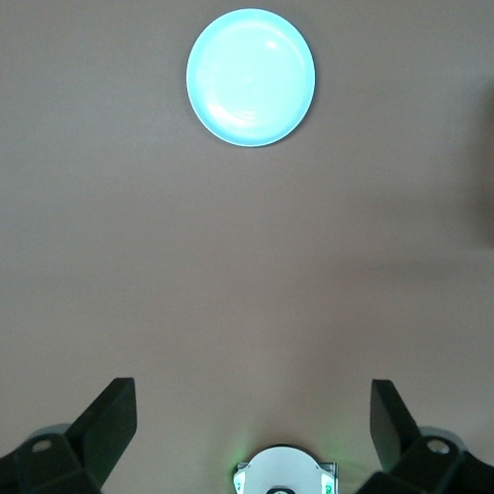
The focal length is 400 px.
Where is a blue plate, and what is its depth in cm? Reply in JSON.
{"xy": [250, 74], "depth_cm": 57.7}
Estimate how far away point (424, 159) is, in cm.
60.0
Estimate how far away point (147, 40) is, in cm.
57.8
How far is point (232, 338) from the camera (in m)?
0.69
